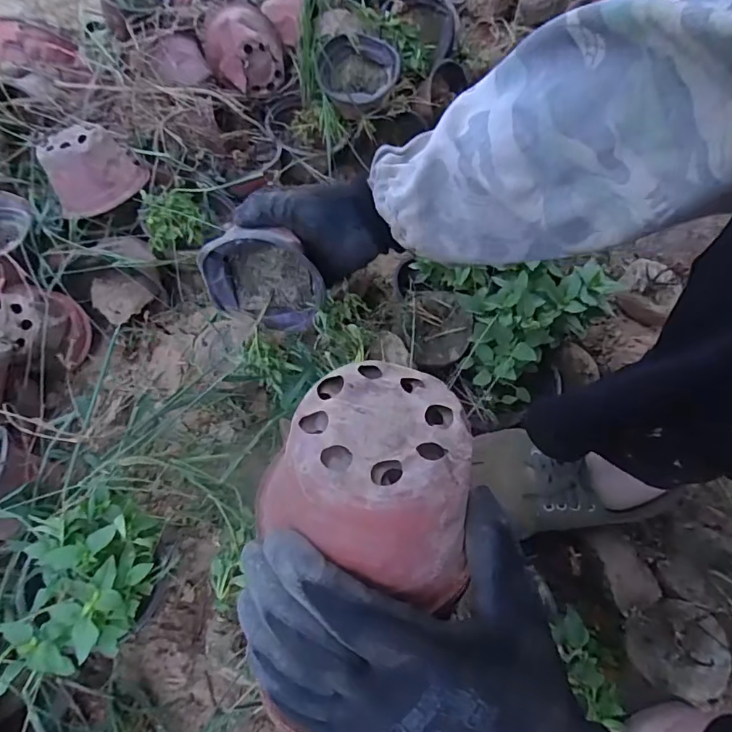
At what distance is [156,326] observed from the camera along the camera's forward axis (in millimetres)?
604

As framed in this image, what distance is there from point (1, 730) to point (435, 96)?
2.716 ft

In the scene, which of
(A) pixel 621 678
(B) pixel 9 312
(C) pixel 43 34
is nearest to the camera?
(A) pixel 621 678

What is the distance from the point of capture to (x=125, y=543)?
1.275 ft

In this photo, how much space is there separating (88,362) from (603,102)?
1.832 ft

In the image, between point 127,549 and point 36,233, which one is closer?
point 127,549

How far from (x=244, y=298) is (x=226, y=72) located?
0.430 metres

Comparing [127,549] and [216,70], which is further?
[216,70]

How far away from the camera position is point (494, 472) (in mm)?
431

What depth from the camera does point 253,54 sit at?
0.651 m

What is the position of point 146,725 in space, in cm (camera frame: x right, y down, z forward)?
(-17.7, 29.1, 40.7)

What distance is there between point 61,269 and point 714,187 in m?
0.576

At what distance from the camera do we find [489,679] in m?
0.194

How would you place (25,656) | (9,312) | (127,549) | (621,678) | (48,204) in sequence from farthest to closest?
(48,204) → (9,312) → (621,678) → (127,549) → (25,656)

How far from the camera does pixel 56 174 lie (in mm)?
537

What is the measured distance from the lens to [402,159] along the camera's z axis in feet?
1.207

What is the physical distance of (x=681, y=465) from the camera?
0.332m

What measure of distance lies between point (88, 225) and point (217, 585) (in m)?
0.423

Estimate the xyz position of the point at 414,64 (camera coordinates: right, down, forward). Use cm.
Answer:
(6.7, -41.5, 69.1)

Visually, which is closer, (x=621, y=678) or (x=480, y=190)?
(x=480, y=190)

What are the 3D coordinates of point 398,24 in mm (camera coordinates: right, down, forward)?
(43, -456, 671)

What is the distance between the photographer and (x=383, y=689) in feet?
0.634

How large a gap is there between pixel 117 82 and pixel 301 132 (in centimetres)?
24.1
